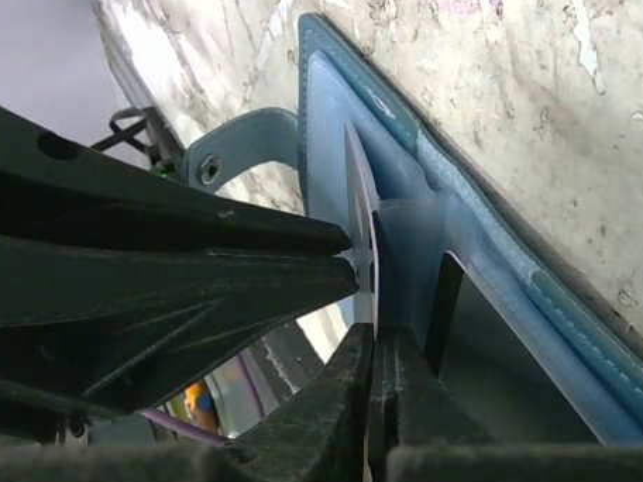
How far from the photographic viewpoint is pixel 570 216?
10.0 cm

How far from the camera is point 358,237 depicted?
0.529 feet

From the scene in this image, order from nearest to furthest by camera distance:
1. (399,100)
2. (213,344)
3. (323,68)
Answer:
(399,100), (323,68), (213,344)

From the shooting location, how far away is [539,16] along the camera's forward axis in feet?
0.30

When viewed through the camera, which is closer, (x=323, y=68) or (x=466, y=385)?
(x=466, y=385)

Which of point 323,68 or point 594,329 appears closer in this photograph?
point 594,329

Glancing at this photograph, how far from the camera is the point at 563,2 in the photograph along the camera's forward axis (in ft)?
0.28

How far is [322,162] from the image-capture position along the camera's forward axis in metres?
0.18

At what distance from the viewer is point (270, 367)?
15.99 inches

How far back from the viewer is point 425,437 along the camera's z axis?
0.08 metres

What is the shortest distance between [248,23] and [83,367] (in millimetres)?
129

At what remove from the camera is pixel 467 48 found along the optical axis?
0.11 m

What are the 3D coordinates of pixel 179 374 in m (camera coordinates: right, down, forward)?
(-0.041, 0.039, 0.187)

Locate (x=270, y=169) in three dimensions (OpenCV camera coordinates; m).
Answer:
(-0.020, -0.029, 0.261)

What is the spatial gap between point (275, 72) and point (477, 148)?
11.3 cm

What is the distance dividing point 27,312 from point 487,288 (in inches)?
3.62

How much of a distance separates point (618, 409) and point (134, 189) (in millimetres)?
120

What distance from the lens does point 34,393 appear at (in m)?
0.16

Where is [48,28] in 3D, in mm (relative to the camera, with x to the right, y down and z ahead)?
(-264, -208, 647)

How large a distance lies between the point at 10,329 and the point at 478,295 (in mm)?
111

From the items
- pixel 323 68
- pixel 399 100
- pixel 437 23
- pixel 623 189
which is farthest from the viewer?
pixel 323 68

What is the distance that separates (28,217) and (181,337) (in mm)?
51

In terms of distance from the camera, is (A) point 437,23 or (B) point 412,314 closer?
(A) point 437,23
